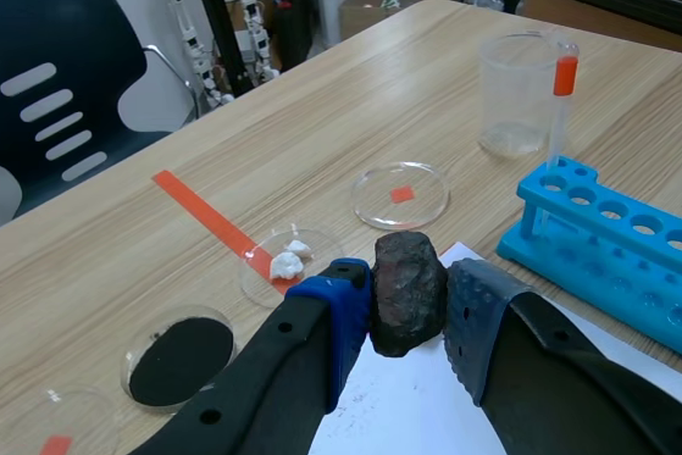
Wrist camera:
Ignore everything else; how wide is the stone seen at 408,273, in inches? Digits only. 0.9
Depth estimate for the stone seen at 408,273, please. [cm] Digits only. 14.5
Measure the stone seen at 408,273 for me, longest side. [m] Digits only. 0.038
